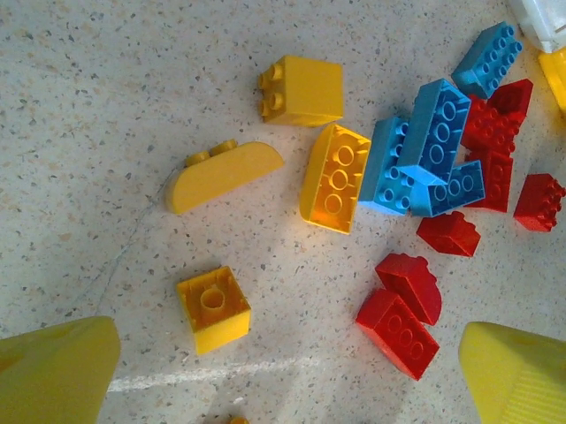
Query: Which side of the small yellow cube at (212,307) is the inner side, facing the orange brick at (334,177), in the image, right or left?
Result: right
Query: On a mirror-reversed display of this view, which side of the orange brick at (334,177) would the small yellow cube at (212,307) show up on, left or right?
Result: right
